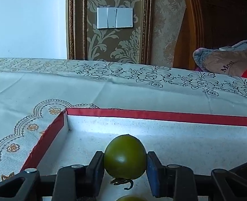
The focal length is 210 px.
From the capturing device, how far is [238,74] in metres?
0.878

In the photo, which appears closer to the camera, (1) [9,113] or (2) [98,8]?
(1) [9,113]

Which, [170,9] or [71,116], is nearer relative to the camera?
[71,116]

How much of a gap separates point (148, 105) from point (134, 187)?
181mm

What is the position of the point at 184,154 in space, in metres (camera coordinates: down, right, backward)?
(0.065, 0.074, -0.244)

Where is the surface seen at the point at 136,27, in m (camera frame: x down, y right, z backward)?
(-0.339, 0.060, -0.943)

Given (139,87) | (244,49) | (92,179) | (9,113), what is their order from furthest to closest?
(244,49), (139,87), (9,113), (92,179)

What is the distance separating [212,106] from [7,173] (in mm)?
345

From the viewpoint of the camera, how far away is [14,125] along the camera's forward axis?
11.29 inches

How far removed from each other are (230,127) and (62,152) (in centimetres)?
22.2

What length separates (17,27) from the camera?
0.714m

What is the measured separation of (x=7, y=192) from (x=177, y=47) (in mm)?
1191

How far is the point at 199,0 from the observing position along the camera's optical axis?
3.397 ft

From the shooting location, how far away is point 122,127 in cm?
27.3

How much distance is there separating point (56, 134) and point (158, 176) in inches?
6.73

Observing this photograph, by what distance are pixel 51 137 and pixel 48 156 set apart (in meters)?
0.023

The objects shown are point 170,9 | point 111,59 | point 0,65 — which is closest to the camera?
point 0,65

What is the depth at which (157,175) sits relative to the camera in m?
0.104

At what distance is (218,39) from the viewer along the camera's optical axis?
3.872 feet

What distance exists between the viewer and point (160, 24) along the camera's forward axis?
42.26 inches

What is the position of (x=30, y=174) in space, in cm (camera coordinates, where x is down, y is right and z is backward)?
(3.5, -4.4, -8.9)

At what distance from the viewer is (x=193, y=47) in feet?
3.546

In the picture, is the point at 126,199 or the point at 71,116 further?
the point at 71,116
